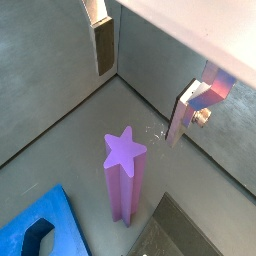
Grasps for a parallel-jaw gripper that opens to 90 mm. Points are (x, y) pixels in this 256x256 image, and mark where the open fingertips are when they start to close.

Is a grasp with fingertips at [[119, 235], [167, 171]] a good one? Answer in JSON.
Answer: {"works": false, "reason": "slips"}

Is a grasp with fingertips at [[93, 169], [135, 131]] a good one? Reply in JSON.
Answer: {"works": true}

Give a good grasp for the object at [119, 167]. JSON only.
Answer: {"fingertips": [[96, 170], [153, 169]]}

